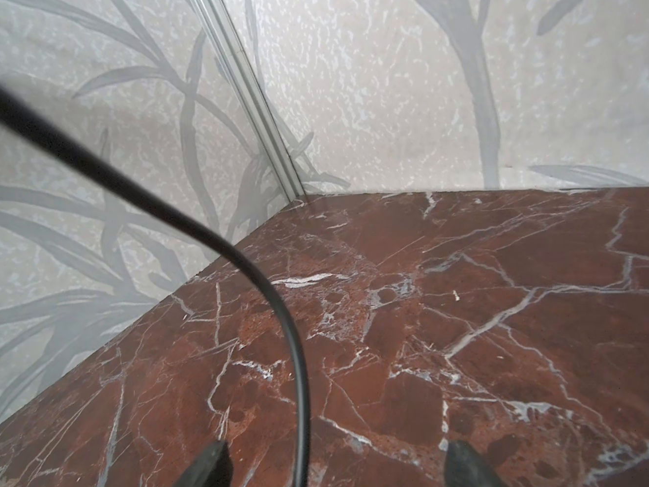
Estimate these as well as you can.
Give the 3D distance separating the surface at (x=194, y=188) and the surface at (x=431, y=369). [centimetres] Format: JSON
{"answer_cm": 50.6}
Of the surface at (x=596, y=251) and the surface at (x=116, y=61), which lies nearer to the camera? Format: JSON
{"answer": "surface at (x=596, y=251)"}
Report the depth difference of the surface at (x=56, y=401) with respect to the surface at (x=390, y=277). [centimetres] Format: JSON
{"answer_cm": 6.9}
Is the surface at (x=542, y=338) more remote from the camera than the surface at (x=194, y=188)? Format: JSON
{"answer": false}
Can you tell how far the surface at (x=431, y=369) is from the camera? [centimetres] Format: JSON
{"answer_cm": 21.0}
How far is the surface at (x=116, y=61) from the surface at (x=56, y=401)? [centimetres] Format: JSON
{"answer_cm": 43.6}
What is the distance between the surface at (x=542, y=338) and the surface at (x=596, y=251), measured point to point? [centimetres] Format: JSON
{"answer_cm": 8.8}
